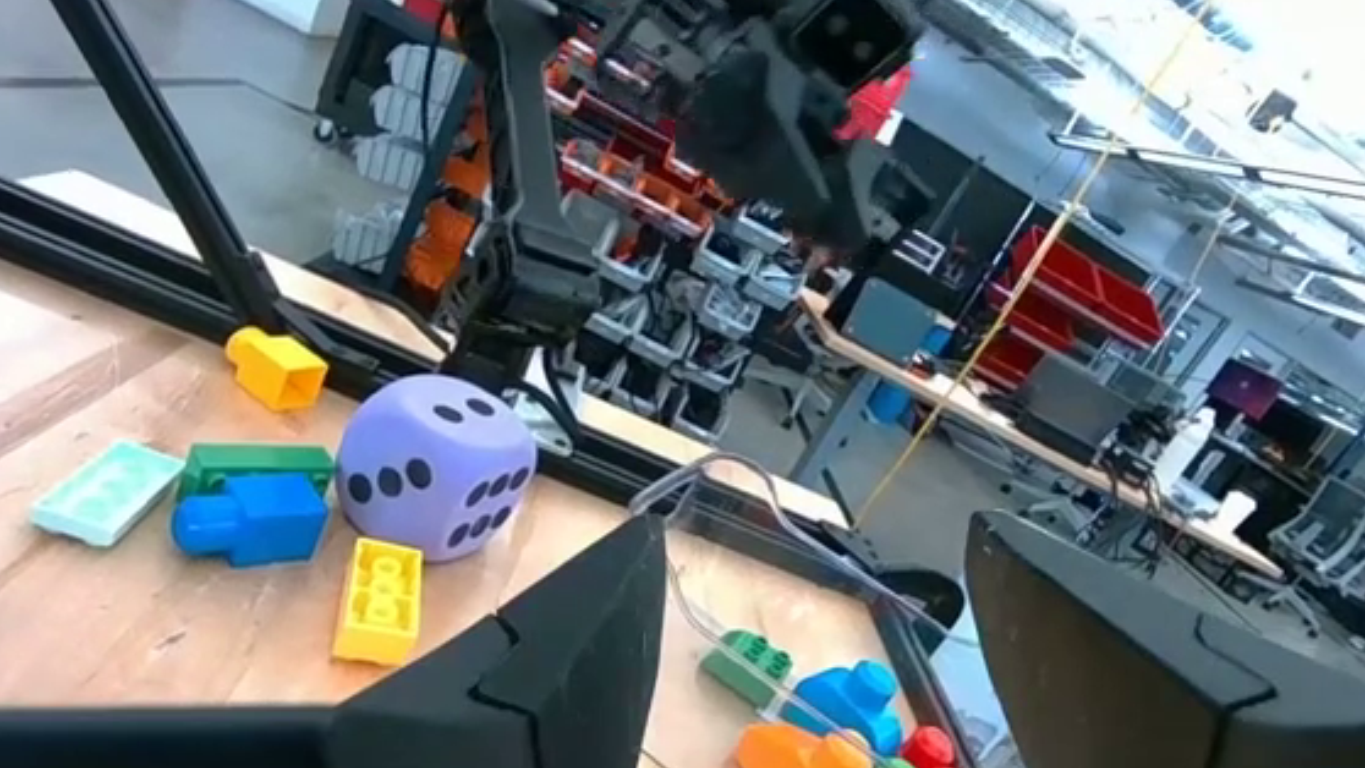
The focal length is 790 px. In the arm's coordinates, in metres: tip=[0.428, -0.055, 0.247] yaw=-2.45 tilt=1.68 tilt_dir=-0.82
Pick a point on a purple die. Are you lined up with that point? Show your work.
Purple die: at (436, 453)
Going straight down, the gripper lands: below the image
Gap right in the image ≈ -0.113 m
Gap up in the image ≈ 0.292 m
Image right, in the arm's axes = (cos(yaw), sin(yaw)) = (cos(-2.45), sin(-2.45)) = (-0.770, -0.638)
Image up, in the arm's axes = (-sin(yaw), cos(yaw)) = (0.638, -0.770)
Move = gap right * image right + gap up * image up = -0.113 * (-0.770, -0.638) + 0.292 * (0.638, -0.770) = (0.273, -0.153) m
New position = tip + move = (0.428, -0.055) + (0.273, -0.153) = (0.701, -0.208) m
Length of the move = sqrt(0.273^2 + (-0.153)^2) = 0.313 m
Lined up (within 0.02 m)? 0.313 >= 0.02, so no
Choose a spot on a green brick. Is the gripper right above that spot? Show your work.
Green brick: at (221, 461)
Going straight down, the gripper lands: below the image
Gap right in the image ≈ -0.198 m
Gap up in the image ≈ 0.261 m
Image right, in the arm's axes = (cos(yaw), sin(yaw)) = (cos(-2.45), sin(-2.45)) = (-0.770, -0.638)
Image up, in the arm's axes = (-sin(yaw), cos(yaw)) = (0.638, -0.770)
Move = gap right * image right + gap up * image up = -0.198 * (-0.770, -0.638) + 0.261 * (0.638, -0.770) = (0.319, -0.075) m
New position = tip + move = (0.428, -0.055) + (0.319, -0.075) = (0.747, -0.130) m
Length of the move = sqrt(0.319^2 + (-0.075)^2) = 0.328 m
Lined up (within 0.02 m)? 0.328 >= 0.02, so no
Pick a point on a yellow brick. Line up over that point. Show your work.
Yellow brick: at (377, 620)
Going straight down, the gripper lands: below the image
Gap right in the image ≈ -0.090 m
Gap up in the image ≈ 0.222 m
Image right, in the arm's axes = (cos(yaw), sin(yaw)) = (cos(-2.45), sin(-2.45)) = (-0.770, -0.638)
Image up, in the arm's axes = (-sin(yaw), cos(yaw)) = (0.638, -0.770)
Move = gap right * image right + gap up * image up = -0.090 * (-0.770, -0.638) + 0.222 * (0.638, -0.770) = (0.211, -0.114) m
New position = tip + move = (0.428, -0.055) + (0.211, -0.114) = (0.639, -0.169) m
Length of the move = sqrt(0.211^2 + (-0.114)^2) = 0.240 m
Lined up already (within 0.02 m)? 0.240 >= 0.02, so no
